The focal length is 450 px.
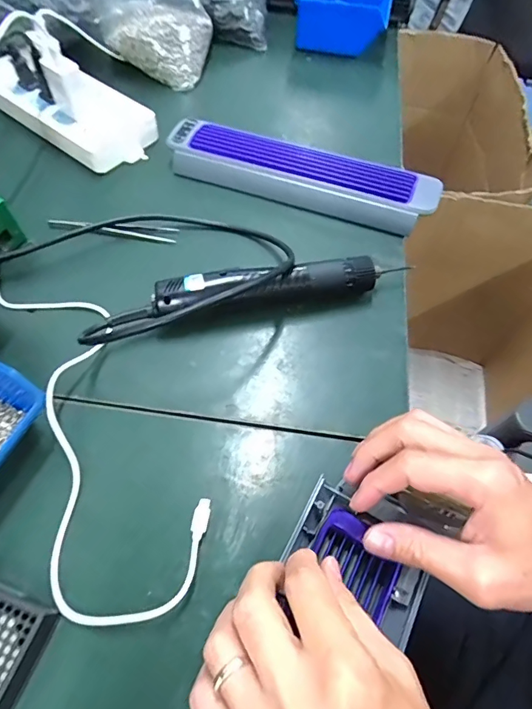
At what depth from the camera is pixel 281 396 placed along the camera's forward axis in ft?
1.219

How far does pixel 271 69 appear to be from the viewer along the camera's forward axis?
64.4 centimetres

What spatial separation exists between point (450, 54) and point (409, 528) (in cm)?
130.7

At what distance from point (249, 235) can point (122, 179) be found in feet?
0.577

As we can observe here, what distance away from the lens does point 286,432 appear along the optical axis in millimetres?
353

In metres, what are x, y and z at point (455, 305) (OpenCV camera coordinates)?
(0.450, -0.117, 1.054)

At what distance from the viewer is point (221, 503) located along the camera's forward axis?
1.067 feet

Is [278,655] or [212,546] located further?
[212,546]

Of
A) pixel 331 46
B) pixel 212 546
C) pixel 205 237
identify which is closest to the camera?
pixel 212 546

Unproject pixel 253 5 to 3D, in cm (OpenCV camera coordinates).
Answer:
(-1.7, -50.7, 63.7)

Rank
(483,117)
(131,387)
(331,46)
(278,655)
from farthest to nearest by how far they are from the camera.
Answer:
(483,117), (331,46), (131,387), (278,655)

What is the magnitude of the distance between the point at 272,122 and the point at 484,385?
92.7cm

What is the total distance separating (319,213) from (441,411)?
0.868m

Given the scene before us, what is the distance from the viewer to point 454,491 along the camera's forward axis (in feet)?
0.826

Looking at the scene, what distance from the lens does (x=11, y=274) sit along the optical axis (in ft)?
1.388

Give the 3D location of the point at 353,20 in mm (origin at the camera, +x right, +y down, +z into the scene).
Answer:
(118, -450, 593)

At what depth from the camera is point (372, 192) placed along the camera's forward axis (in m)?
0.464

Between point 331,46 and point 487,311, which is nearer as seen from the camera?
point 331,46

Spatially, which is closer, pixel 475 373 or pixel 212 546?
pixel 212 546

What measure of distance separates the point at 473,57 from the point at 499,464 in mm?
1258

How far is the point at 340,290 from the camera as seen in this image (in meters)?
0.399

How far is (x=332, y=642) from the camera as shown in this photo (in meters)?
0.189

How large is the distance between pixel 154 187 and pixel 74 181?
0.088 m
